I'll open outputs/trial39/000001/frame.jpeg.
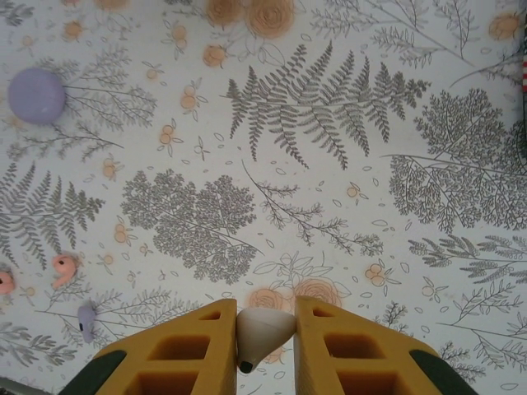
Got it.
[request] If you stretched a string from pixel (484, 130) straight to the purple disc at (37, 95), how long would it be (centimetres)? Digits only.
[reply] 36.5
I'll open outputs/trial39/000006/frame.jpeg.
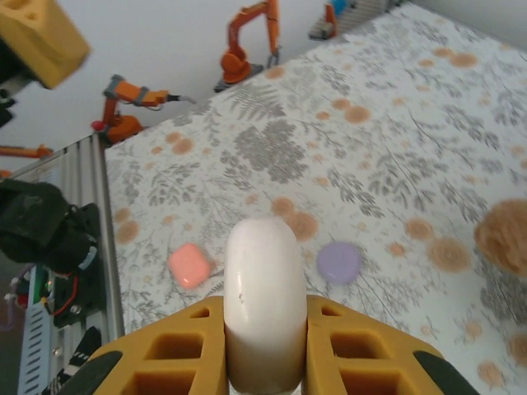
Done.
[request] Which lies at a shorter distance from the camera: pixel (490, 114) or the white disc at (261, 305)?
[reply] white disc at (261, 305)
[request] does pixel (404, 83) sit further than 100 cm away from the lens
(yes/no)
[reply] No
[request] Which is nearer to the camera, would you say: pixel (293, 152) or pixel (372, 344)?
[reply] pixel (372, 344)
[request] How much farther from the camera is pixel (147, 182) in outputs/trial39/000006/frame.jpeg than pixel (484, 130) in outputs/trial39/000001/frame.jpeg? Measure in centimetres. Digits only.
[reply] 31.6
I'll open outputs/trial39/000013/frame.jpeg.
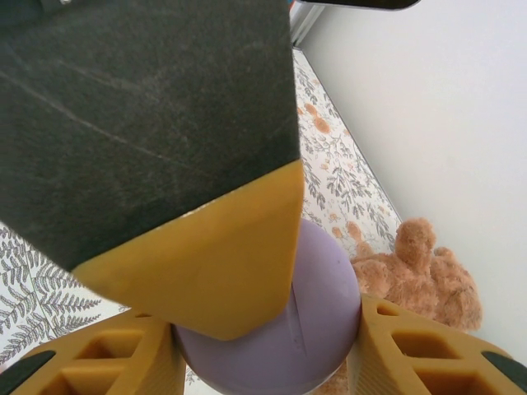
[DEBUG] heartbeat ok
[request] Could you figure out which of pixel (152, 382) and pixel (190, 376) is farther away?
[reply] pixel (190, 376)
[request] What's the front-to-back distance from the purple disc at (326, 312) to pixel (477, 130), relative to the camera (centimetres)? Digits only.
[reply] 45.0
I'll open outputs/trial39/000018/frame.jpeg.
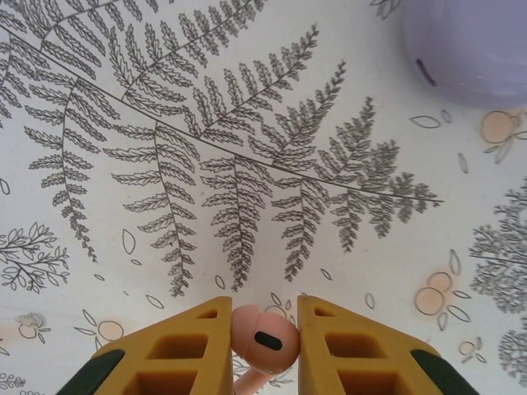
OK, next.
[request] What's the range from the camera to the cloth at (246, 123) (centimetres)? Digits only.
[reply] 9.6
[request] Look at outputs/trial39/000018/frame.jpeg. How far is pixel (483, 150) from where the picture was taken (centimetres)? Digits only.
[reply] 9.9
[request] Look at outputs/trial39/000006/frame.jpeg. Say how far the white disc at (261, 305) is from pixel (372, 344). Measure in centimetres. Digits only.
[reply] 2.6
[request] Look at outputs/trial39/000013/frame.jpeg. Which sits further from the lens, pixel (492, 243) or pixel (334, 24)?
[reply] pixel (334, 24)
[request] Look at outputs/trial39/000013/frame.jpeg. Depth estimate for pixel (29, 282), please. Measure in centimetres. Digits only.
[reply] 27.3
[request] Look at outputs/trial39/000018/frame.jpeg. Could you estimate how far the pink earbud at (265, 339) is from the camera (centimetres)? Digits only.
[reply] 8.3
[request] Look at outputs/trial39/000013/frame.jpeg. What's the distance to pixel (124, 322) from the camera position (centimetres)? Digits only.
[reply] 7.6
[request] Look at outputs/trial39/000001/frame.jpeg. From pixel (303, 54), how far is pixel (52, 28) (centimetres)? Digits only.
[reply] 23.6
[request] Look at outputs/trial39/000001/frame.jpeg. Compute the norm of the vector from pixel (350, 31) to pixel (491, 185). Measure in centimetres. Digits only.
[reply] 15.8
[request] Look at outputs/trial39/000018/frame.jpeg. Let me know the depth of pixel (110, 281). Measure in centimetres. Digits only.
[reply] 10.6
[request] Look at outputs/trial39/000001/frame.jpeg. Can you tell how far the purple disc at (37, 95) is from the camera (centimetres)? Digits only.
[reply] 27.9
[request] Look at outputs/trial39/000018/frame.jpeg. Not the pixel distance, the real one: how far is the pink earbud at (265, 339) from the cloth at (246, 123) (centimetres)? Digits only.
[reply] 6.0
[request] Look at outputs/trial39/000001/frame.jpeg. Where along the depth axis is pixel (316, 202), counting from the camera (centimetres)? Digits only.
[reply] 25.9
